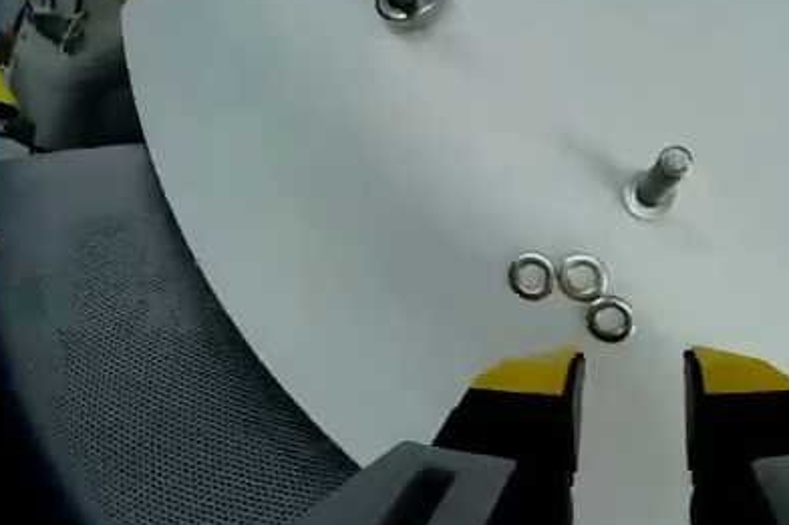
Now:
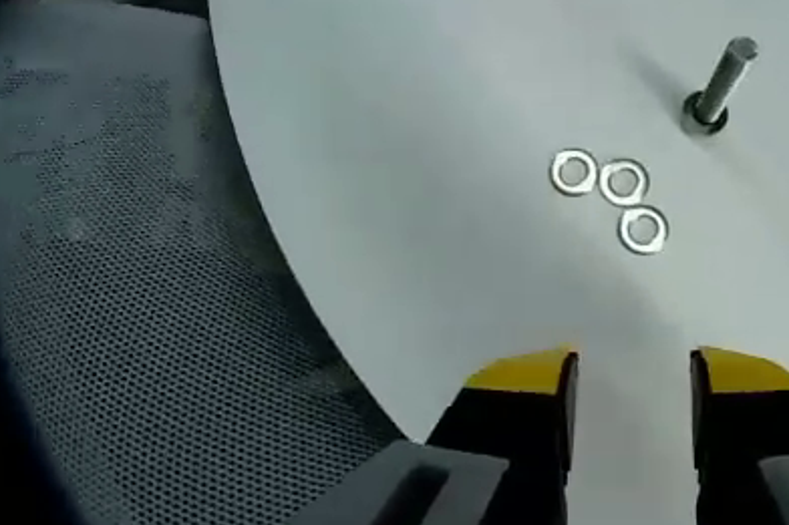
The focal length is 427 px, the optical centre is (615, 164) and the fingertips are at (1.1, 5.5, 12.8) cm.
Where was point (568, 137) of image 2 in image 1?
[521, 239]
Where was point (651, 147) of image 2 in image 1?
[603, 235]
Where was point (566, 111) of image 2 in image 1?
[513, 213]
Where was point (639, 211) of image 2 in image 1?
[603, 301]
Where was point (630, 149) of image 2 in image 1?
[584, 243]
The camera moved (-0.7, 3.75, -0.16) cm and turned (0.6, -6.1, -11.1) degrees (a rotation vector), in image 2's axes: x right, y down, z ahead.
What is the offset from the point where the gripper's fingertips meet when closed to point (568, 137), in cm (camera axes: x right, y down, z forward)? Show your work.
Match in image 1: (521, 239)
Lens distortion: small
Corrected for the turn = (521, 239) rotated by (-0.6, 6.1, 11.1) degrees = (555, 227)
Shift in y = 227 - 137 = 90 px
Pixels from centre = 227 - 164 = 63 px
Depth = (focal length · move down - pixels from centre · move ahead) / shift = (427 · 3.75 - 63 · (-0.16)) / 90 = (1601.25 - (-10.08)) / 90 = 1611.33 / 90 = 17.9 cm
Right of the camera = (x - centre x) · depth / focal length = (568 - 615) · 17.9 / 427 = -2.0 cm
Down from the camera = (y - centre y) · depth / focal length = (137 - 164) · 17.9 / 427 = -1.1 cm
From the fingertips = (right, down, depth) - fingertips = (-2.0, -1.1, 17.9) - (1.1, 5.5, 12.8) = (-3.1, -6.6, 5.1) cm
Between the fingers? no
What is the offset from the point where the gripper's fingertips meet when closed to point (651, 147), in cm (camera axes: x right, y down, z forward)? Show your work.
Match in image 1: (603, 235)
Lens distortion: small
Corrected for the turn = (603, 235) rotated by (-0.6, 6.1, 11.1) degrees = (634, 240)
Shift in y = 240 - 147 = 93 px
Pixels from centre = 240 - 164 = 76 px
Depth = (focal length · move down - pixels from centre · move ahead) / shift = (427 · 3.75 - 76 · (-0.16)) / 93 = (1601.25 - (-12.16)) / 93 = 1613.41 / 93 = 17.3 cm
Right of the camera = (x - centre x) · depth / focal length = (651 - 615) · 17.3 / 427 = 1.5 cm
Down from the camera = (y - centre y) · depth / focal length = (147 - 164) · 17.3 / 427 = -0.7 cm
From the fingertips = (right, down, depth) - fingertips = (1.5, -0.7, 17.3) - (1.1, 5.5, 12.8) = (0.4, -6.2, 4.5) cm
Between the fingers? no
